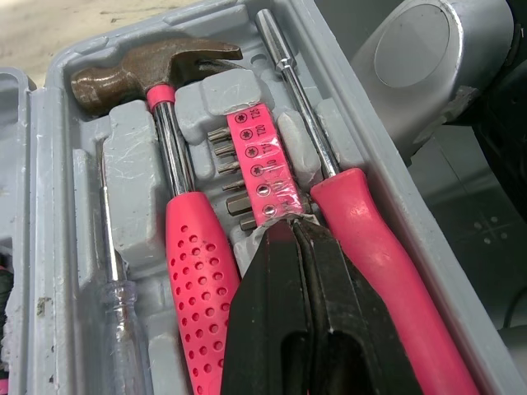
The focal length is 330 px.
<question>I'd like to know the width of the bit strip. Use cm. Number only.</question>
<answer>1.6</answer>
